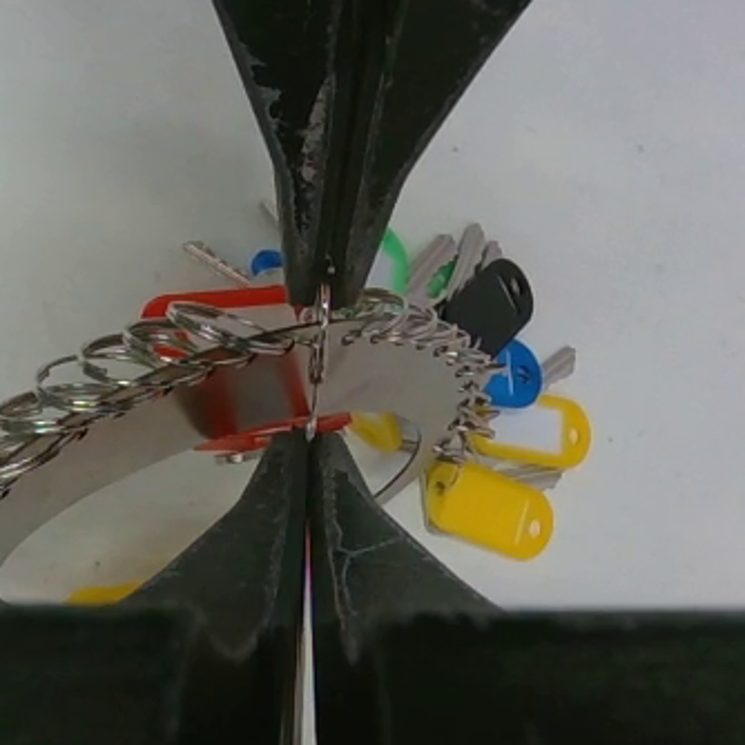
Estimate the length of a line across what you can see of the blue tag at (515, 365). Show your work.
Physical span ≈ 2.0 cm
Edges: (515, 340), (515, 407)
Apparent span = 407 - 340 = 67 px
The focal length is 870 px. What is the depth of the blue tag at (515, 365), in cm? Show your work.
Distance = focal length × physical span / apparent span = 870 × 2.0 / 67 = 26.0 cm
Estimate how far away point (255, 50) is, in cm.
10.3
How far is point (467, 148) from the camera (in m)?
0.272
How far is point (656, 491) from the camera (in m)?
0.292
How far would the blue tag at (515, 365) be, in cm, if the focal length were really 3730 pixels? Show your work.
Distance = focal length × physical span / apparent span = 3730 × 2.0 / 67 = 111.3 cm
